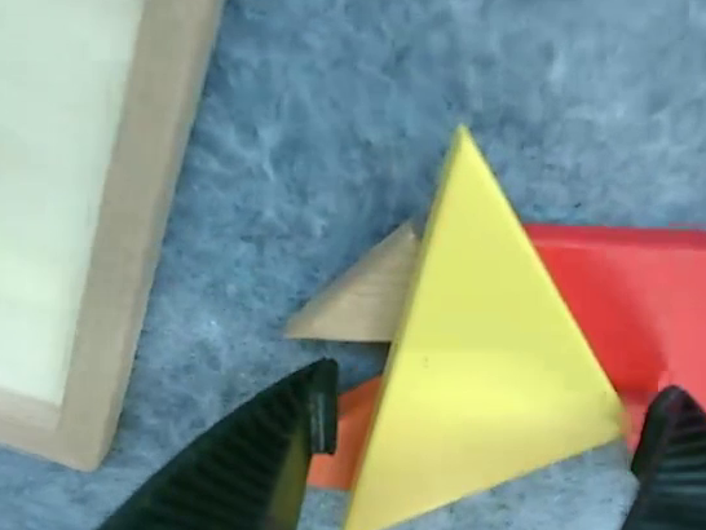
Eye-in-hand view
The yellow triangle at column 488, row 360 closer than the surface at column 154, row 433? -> Yes.
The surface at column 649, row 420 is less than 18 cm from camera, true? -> Yes.
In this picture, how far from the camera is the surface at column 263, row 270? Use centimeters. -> 11.9 cm.
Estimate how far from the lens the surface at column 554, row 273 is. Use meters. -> 0.106 m.
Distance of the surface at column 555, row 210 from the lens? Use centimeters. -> 10.9 cm.
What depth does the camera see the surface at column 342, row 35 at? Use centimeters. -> 9.9 cm.
